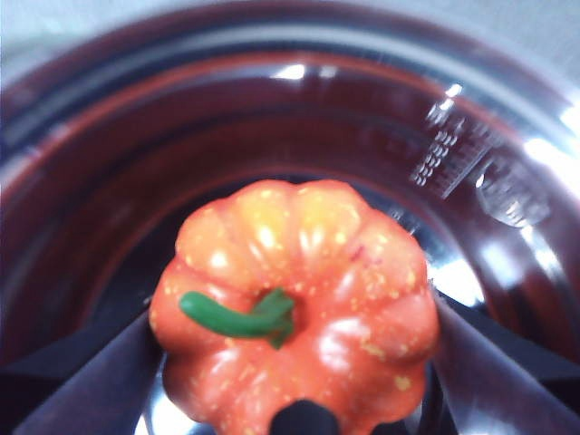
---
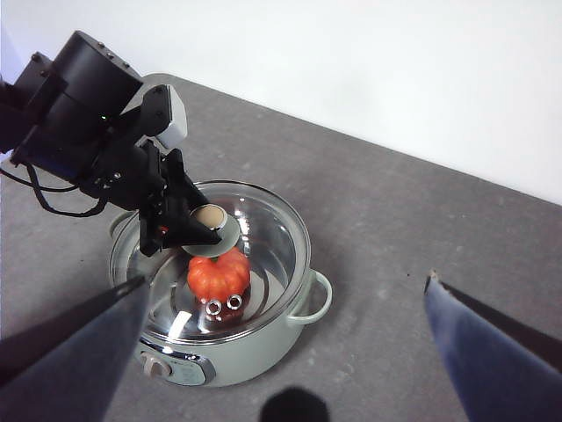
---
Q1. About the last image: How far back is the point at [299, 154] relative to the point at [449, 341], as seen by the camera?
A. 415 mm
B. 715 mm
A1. B

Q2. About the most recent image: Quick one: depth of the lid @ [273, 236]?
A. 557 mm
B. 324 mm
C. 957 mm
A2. A

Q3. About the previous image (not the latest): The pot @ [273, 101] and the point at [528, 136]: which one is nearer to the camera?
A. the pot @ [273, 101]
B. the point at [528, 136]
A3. B

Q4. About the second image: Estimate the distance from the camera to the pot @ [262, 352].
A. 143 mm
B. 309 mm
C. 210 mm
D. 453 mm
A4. D

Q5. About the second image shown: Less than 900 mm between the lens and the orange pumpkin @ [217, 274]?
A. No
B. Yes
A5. B

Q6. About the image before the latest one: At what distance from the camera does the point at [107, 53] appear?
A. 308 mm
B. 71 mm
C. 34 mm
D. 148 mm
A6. D

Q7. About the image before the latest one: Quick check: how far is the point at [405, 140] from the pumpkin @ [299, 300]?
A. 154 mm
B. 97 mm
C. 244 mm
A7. B

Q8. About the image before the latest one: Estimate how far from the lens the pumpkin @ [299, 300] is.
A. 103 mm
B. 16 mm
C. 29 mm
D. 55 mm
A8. A

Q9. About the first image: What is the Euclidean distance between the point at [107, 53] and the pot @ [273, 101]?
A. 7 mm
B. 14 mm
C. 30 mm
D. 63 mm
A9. D

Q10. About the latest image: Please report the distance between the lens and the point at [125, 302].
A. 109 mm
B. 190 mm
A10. A

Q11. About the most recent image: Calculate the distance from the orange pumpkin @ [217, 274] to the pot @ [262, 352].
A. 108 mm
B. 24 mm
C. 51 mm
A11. A

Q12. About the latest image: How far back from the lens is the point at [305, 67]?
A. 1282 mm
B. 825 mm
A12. B

